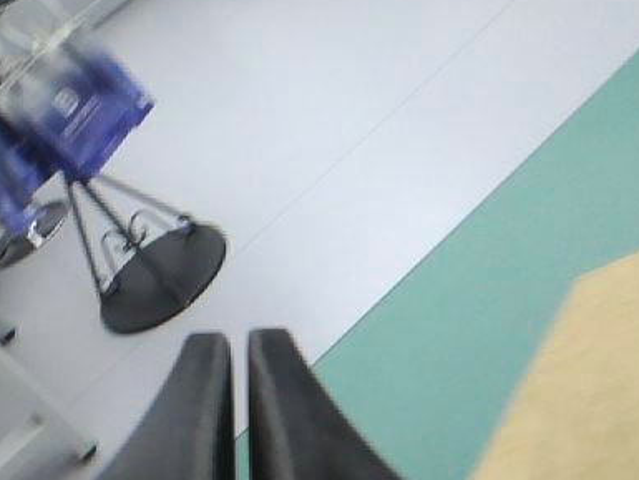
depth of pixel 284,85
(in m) 3.65
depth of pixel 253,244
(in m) 2.78
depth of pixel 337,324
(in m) 2.25
